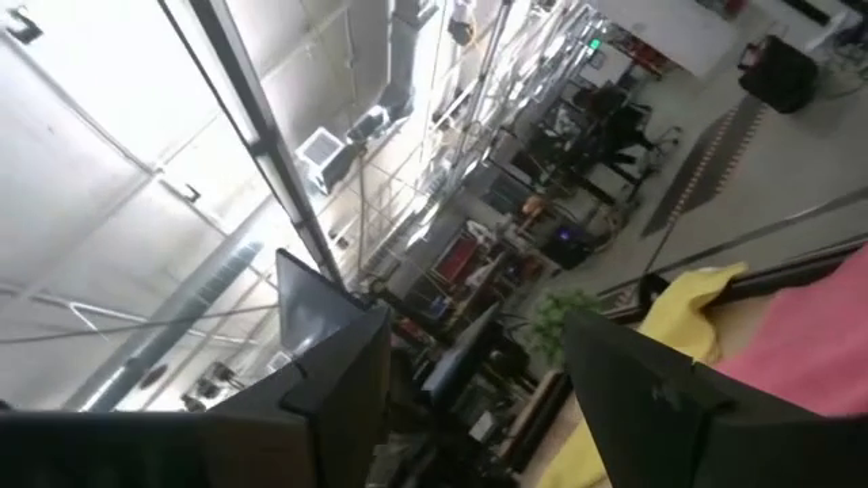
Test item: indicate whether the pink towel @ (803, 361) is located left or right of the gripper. right
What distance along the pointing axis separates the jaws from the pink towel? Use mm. 205 mm
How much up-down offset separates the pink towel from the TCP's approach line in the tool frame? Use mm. 157 mm down
